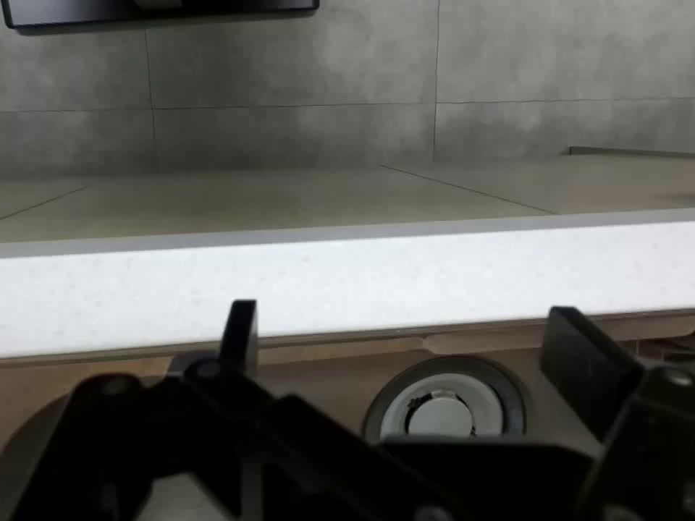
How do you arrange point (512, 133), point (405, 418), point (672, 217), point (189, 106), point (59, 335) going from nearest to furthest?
1. point (59, 335)
2. point (672, 217)
3. point (405, 418)
4. point (189, 106)
5. point (512, 133)

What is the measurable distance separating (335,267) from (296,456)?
0.715ft

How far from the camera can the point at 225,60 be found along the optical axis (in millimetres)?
1066

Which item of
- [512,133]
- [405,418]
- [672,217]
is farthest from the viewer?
[512,133]

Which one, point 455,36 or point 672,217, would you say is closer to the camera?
point 672,217

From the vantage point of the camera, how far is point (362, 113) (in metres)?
1.139

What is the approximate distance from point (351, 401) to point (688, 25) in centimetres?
119.7

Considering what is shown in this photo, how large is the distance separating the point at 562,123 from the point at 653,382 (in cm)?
122.3

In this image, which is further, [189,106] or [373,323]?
[189,106]

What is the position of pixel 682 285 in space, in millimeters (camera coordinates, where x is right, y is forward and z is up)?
(203, 342, -15)

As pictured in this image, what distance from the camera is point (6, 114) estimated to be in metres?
1.019

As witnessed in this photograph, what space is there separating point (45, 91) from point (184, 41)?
0.297 m

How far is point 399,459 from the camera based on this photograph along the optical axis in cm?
8.4

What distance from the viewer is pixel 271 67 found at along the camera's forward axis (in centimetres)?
108.5

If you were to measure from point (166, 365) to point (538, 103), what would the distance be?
3.664ft

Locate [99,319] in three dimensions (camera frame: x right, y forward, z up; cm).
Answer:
(-13.6, 28.2, -3.2)

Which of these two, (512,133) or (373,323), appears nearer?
(373,323)

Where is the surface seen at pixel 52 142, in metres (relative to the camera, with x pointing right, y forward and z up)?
(-0.604, 1.045, 0.241)

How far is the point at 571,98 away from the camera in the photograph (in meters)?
1.216

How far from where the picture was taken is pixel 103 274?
0.907ft

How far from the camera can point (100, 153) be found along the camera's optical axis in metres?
1.066

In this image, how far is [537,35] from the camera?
3.838 feet

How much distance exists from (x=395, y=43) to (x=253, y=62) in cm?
29.9
